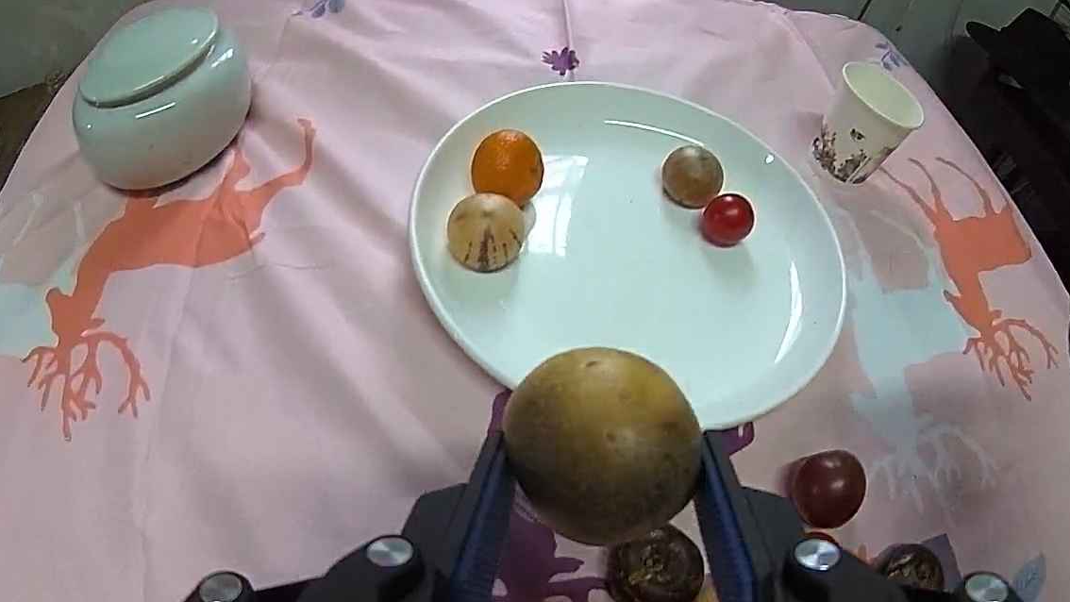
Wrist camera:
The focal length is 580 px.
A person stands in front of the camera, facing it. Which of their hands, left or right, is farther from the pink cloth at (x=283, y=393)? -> left
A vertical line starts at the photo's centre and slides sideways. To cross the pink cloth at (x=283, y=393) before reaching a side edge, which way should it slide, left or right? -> left
